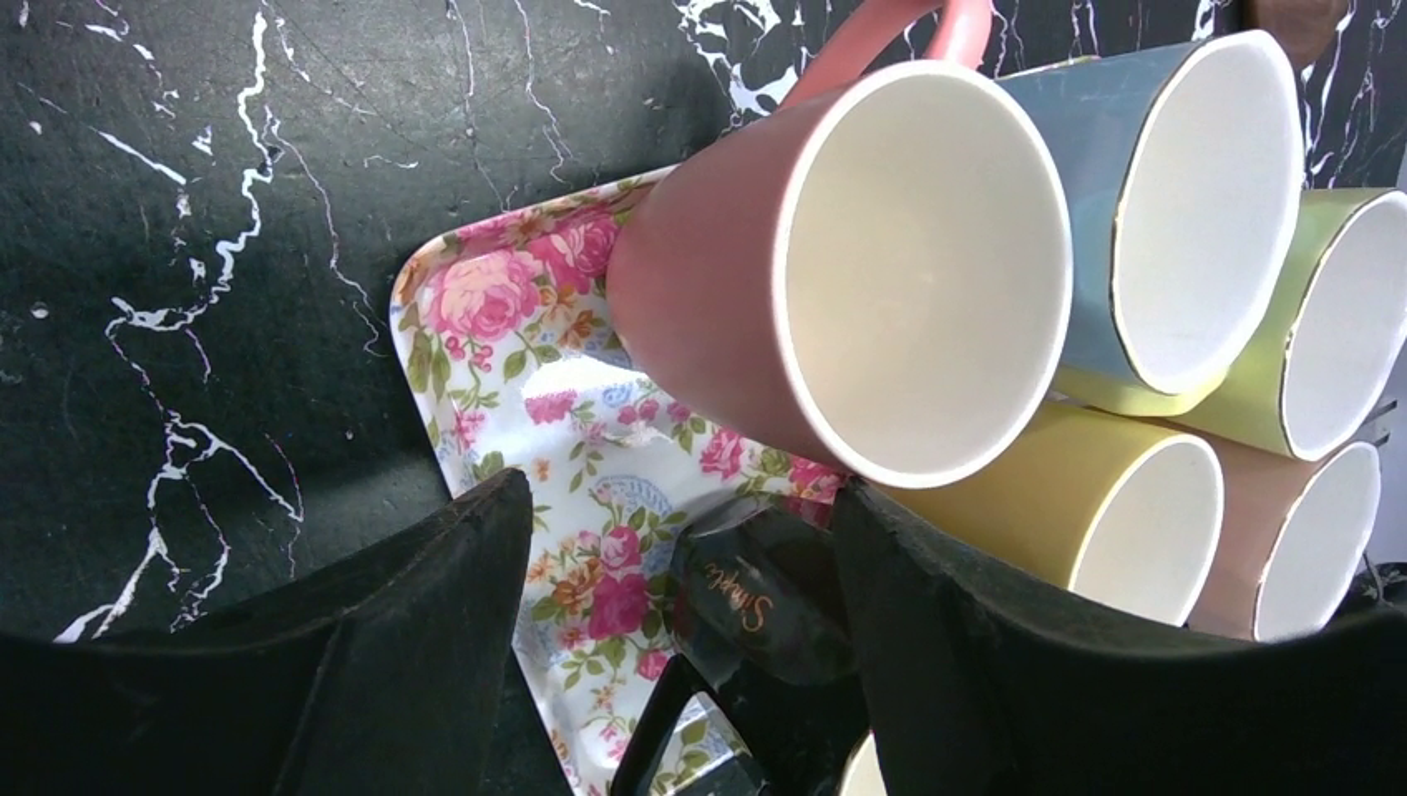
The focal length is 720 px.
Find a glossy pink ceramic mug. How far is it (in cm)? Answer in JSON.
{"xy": [837, 277], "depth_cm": 19.1}
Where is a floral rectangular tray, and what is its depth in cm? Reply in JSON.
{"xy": [535, 402], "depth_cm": 21.6}
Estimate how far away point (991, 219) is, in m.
0.161
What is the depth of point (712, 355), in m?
0.146
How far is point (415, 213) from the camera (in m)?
0.190
